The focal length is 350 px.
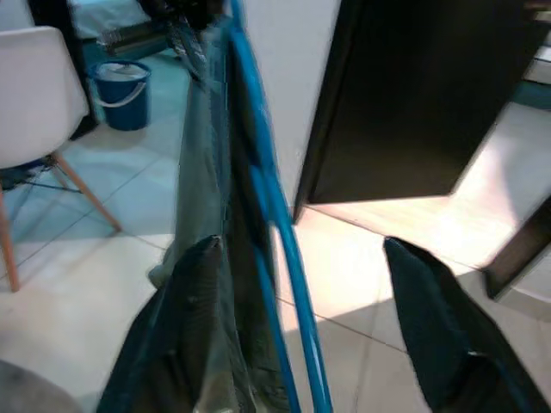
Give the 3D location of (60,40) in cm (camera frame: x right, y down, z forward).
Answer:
(-49.6, -37.4, 80.4)

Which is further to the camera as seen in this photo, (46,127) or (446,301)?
(46,127)

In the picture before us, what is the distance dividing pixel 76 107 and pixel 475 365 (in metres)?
1.069

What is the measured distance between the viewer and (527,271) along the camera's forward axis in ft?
3.427

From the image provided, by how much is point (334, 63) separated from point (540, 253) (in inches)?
31.75

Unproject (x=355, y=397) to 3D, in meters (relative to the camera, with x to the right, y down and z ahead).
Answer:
(0.209, 0.513, 0.903)

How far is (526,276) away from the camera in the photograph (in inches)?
41.59

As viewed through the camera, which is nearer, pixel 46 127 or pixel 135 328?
pixel 135 328

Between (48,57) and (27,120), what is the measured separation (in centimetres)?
15.7

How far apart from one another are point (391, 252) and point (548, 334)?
1.313 m

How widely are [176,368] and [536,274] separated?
4.187ft

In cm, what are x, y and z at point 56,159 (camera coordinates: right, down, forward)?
(-64.1, -12.3, 101.6)

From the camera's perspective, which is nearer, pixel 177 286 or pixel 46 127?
pixel 177 286

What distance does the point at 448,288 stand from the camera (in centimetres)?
8.2

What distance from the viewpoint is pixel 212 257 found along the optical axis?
9.9cm

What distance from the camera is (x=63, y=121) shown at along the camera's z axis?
0.897 m

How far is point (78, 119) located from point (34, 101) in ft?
0.445

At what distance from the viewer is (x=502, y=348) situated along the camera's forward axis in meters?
0.069

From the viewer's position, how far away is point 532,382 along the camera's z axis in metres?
0.066

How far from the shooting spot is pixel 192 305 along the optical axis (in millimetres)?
80

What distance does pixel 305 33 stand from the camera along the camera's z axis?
3.068ft
